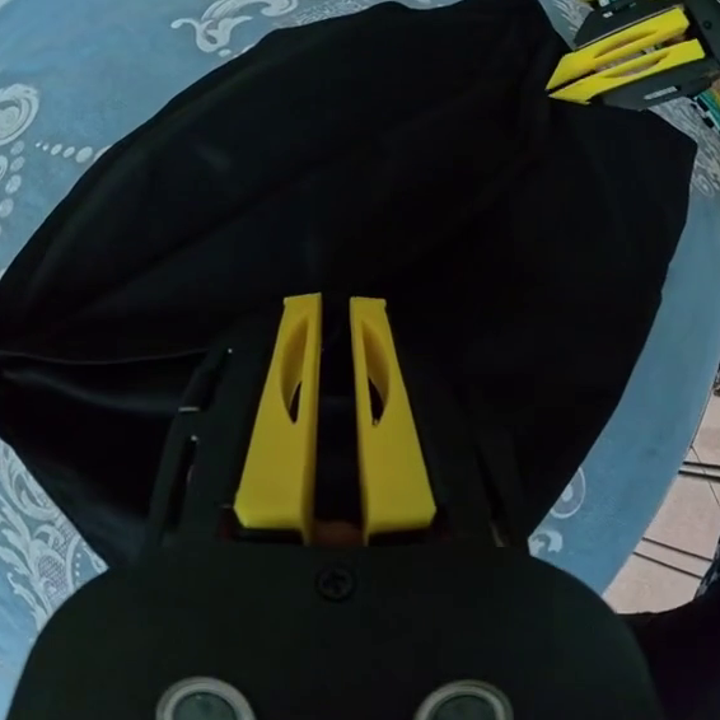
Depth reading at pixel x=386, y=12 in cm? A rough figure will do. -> 30 cm
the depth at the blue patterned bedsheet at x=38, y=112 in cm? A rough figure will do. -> 25 cm
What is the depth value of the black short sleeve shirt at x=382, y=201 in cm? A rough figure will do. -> 28 cm
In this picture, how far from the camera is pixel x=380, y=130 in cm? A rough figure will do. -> 28 cm
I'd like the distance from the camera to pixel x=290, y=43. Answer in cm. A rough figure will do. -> 29 cm
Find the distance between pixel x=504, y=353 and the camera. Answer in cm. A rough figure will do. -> 29 cm
